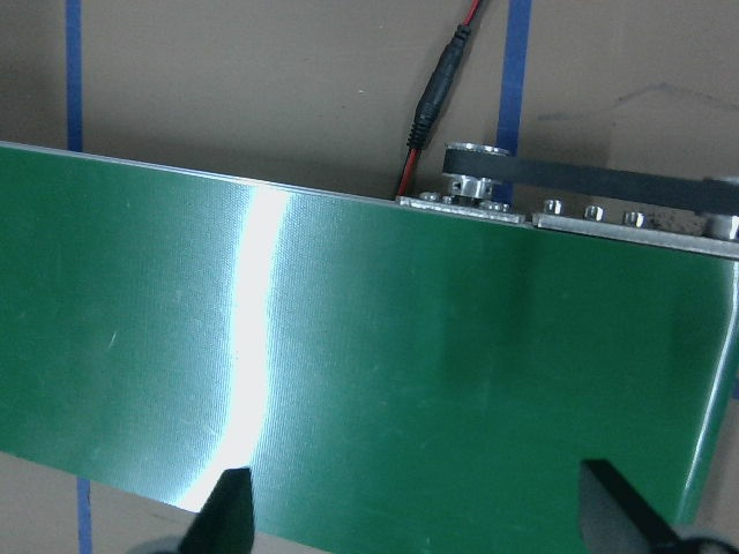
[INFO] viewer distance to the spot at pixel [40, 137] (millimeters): 313
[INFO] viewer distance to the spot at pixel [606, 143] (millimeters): 245
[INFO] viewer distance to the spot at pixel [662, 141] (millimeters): 240
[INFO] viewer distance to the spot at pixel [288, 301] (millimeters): 217
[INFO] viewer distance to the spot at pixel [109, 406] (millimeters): 244
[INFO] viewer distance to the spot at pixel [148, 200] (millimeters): 226
